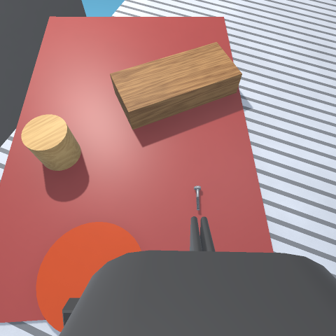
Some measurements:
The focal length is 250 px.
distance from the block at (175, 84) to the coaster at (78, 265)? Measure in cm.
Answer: Best guess: 21 cm.
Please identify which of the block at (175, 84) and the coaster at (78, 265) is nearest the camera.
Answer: I'd say the coaster.
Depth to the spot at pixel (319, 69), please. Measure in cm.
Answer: Depth: 34 cm.
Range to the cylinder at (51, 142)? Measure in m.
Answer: Somewhere near 0.24 m.
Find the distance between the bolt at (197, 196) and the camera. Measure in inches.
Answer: The bolt at (197, 196) sits about 10 in away.
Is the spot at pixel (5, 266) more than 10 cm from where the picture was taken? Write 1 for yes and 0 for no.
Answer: 1
